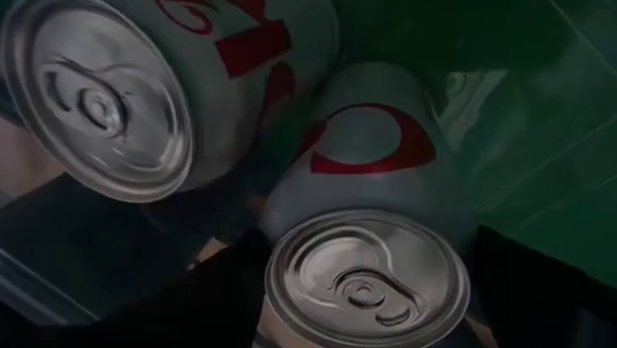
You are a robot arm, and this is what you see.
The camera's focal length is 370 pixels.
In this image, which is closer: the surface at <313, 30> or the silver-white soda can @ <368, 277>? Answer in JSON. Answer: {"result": "silver-white soda can @ <368, 277>"}
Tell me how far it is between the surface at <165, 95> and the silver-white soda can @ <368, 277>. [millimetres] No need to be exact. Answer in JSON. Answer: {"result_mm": 71}
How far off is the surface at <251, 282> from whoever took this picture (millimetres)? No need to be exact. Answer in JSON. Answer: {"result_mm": 89}
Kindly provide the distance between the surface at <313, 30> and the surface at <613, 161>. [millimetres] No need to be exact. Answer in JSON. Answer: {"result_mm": 167}
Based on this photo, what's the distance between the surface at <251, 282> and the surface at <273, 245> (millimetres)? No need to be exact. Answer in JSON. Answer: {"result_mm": 13}
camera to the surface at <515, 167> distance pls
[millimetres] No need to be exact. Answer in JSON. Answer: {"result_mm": 197}
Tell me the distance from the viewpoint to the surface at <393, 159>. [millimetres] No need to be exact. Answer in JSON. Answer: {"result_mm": 102}
